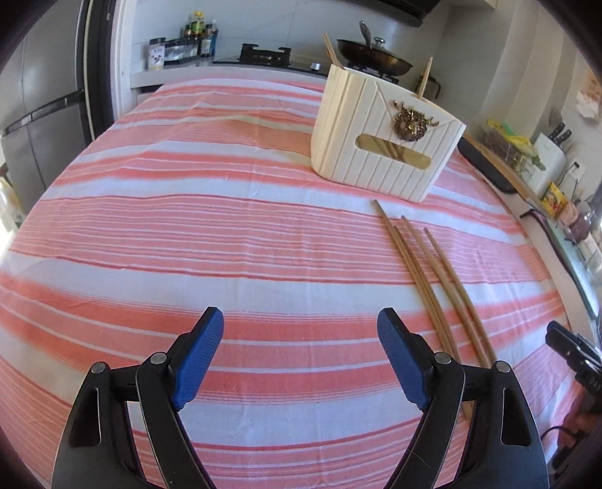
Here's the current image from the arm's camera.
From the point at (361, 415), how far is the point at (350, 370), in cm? 3.0
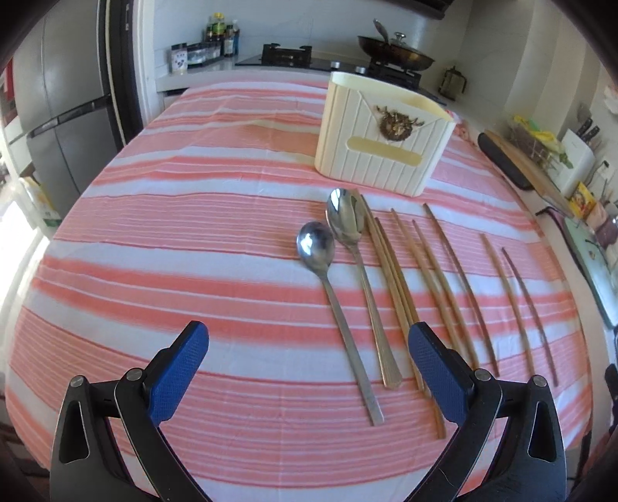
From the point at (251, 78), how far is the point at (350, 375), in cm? 72.4
